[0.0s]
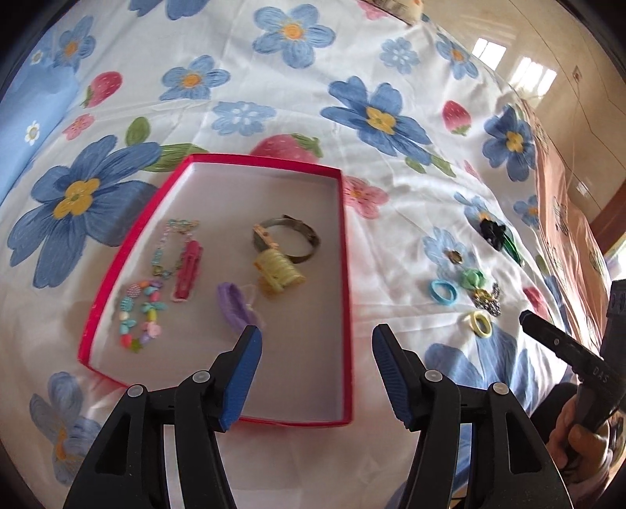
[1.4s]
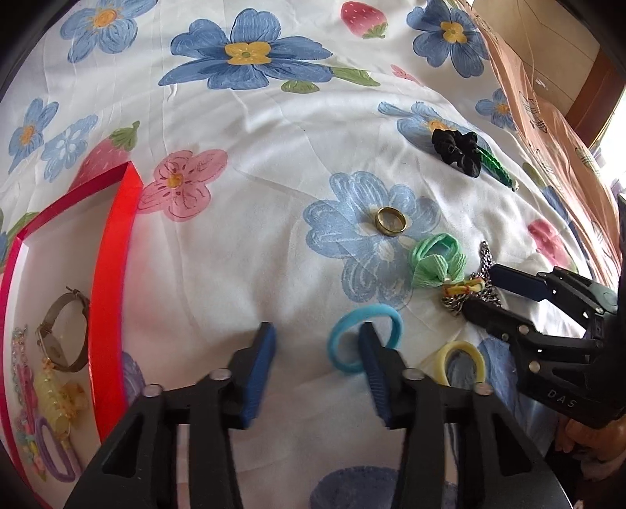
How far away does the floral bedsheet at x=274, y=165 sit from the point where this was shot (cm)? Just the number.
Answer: 16.9
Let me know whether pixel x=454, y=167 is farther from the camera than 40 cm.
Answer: nope
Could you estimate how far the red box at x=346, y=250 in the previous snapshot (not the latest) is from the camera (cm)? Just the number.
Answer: 21.3
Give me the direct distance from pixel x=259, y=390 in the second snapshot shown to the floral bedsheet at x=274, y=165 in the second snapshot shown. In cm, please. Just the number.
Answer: 15.2
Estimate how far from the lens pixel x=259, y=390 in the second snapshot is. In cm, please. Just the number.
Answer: 8.1
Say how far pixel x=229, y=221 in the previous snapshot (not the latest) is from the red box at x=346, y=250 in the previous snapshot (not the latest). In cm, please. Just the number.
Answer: 13.0
